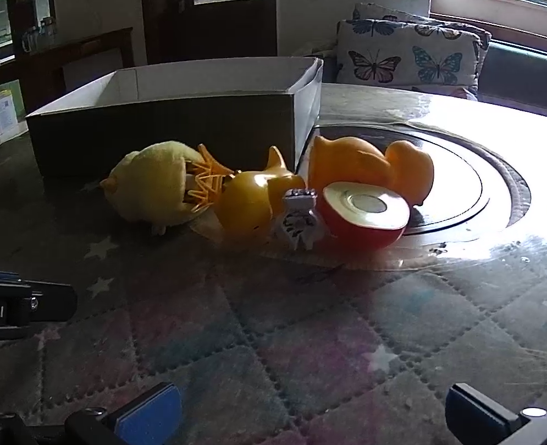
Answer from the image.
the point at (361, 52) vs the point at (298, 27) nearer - The point at (361, 52).
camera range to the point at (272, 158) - 0.28m.
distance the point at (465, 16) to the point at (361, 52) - 1.12m.
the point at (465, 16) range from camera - 2.11m.
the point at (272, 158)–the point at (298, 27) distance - 1.97m.
